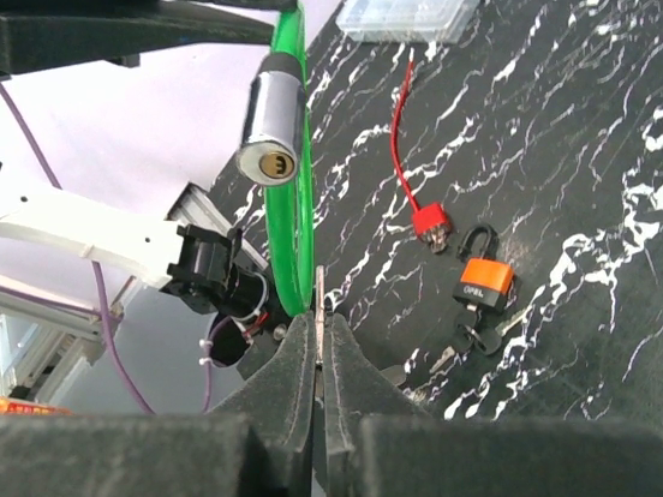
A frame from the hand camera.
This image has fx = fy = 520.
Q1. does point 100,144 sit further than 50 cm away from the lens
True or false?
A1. True.

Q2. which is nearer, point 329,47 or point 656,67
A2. Point 656,67.

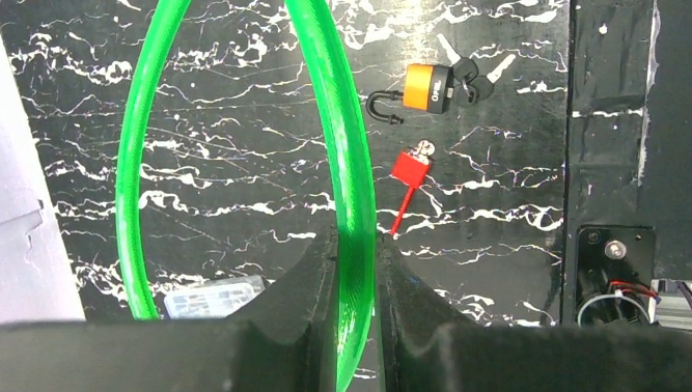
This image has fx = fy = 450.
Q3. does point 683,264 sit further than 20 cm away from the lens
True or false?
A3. True.

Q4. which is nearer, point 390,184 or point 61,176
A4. Point 390,184.

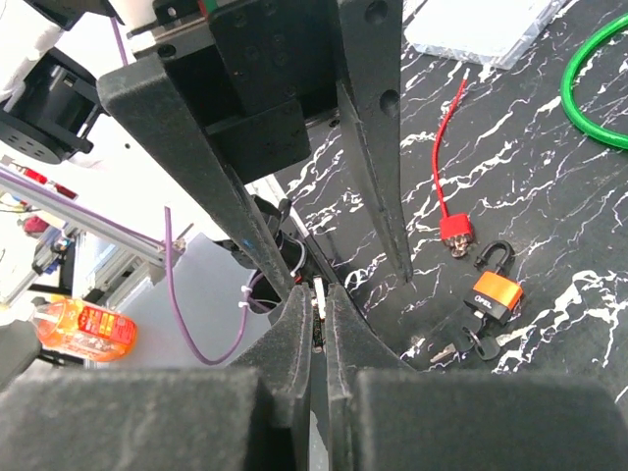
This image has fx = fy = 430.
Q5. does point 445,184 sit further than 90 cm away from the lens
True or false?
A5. False.

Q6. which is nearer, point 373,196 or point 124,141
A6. Point 373,196.

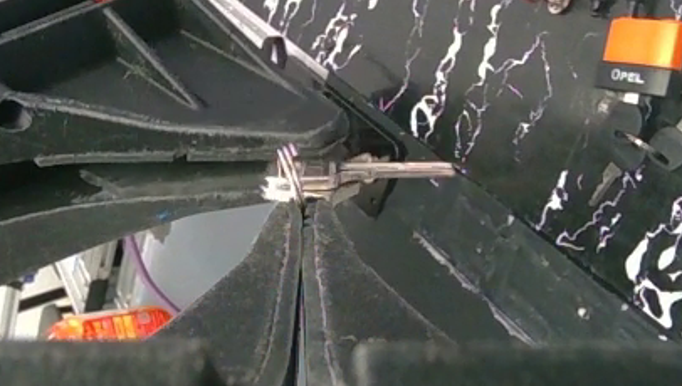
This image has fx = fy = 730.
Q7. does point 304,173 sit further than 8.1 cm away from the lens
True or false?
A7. True.

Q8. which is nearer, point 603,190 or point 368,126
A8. Point 603,190.

